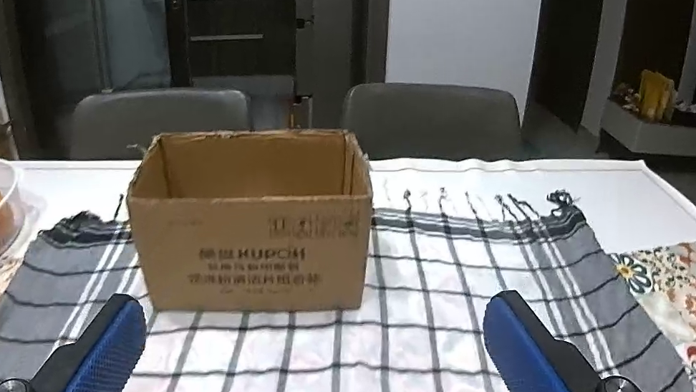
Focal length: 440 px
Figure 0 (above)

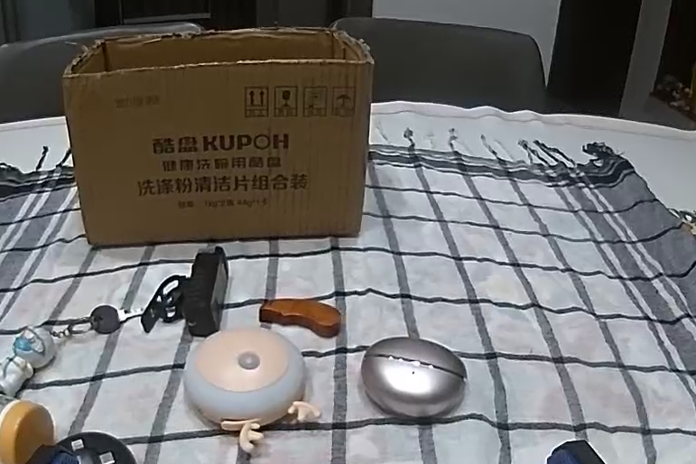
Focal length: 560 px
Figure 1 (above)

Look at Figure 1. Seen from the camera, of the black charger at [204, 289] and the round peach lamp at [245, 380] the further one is the black charger.
